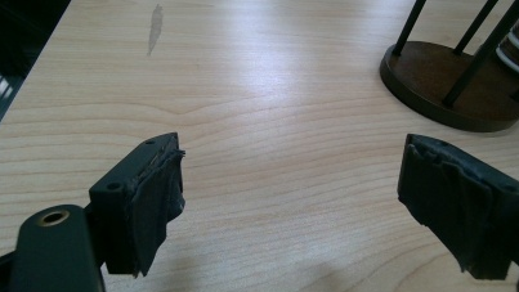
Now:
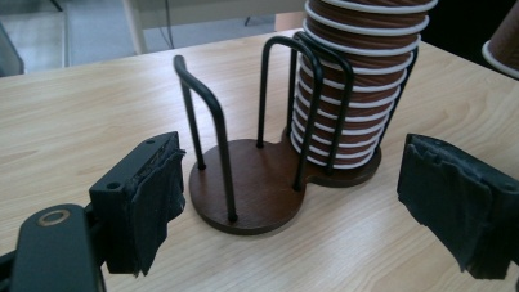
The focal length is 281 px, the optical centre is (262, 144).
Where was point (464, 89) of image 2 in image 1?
out of view
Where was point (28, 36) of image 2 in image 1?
out of view
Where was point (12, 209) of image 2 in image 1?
[202, 42]
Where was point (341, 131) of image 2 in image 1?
out of view
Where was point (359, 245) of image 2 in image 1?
out of view
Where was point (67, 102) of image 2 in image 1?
out of view
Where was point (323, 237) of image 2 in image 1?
out of view
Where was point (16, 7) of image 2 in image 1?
out of view
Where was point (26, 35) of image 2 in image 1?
out of view
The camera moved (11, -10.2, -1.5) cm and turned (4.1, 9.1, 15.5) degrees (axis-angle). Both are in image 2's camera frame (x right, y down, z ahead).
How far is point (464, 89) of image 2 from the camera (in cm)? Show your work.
Same point in image 1: out of view, so can't triangulate
Depth by eye: about 43.0 cm
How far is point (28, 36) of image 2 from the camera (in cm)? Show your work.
Same point in image 1: out of view, so can't triangulate
Depth by eye: about 205.0 cm
